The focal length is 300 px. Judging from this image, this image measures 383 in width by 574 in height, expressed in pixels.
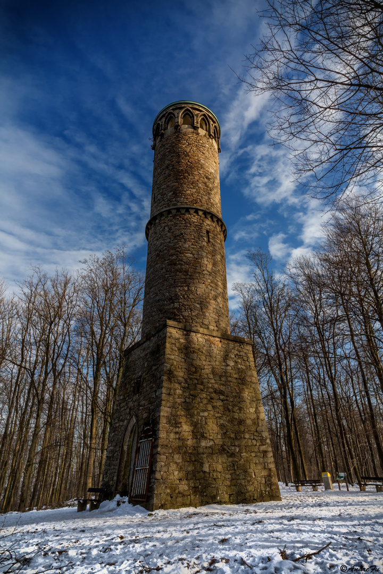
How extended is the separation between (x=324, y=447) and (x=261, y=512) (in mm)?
30848

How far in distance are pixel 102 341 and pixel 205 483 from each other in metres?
8.19

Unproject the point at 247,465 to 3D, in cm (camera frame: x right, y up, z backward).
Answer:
(142, -456, -773)

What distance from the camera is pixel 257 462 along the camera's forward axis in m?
7.96

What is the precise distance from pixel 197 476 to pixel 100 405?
10.4 metres

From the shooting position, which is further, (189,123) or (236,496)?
(189,123)

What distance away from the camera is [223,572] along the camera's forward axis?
9.14 ft

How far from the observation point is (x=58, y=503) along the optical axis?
14852 millimetres

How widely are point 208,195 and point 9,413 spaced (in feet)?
53.1

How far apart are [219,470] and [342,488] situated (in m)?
8.64

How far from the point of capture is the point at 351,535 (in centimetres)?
355

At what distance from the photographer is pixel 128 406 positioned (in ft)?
28.8

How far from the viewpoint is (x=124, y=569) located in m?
3.02

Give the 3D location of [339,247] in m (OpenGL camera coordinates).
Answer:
(4.37, 1.16, -8.95)

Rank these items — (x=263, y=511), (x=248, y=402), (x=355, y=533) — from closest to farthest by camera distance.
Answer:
(x=355, y=533)
(x=263, y=511)
(x=248, y=402)

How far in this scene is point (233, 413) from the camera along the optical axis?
324 inches

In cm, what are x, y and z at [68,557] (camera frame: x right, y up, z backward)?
(-137, -301, -336)

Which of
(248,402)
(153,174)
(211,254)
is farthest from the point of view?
(153,174)

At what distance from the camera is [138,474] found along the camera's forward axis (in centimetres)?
721

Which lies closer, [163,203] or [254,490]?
[254,490]

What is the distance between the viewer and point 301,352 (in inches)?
361

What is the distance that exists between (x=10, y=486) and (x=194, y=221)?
1424cm
